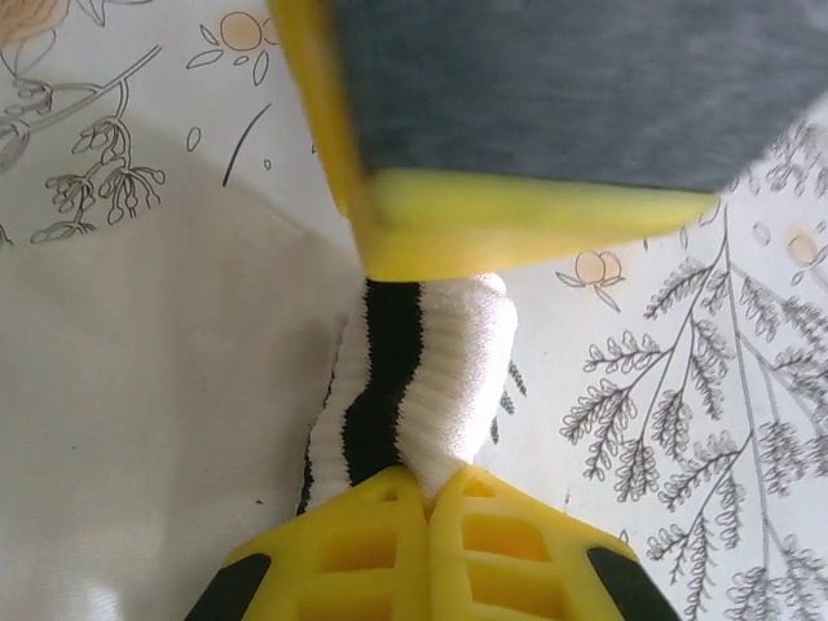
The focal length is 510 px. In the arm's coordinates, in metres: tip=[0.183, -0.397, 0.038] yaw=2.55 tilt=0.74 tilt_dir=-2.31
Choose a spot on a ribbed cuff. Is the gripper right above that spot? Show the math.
Ribbed cuff: pixel (434, 369)
Going straight down, the gripper lands at: (415, 488)
Error right in the image ≈ 0.000 m
Error up in the image ≈ 0.022 m
Image right, in the arm's axes = (cos(yaw), sin(yaw)) = (cos(2.55), sin(2.55)) = (-0.830, 0.558)
Image up, in the arm's axes = (-sin(yaw), cos(yaw)) = (-0.558, -0.830)
Move = error right × image right + error up × image up = 0.000 × (-0.830, 0.558) + 0.022 × (-0.558, -0.830) = (-0.012, -0.018) m
Target = tip + move = (0.183, -0.397) + (-0.012, -0.018) = (0.171, -0.415) m
Length of the move = √((-0.012)² + (-0.018)²) = 0.022 m
Lined up (within 0.02 m)? 0.022 ≥ 0.02, so no
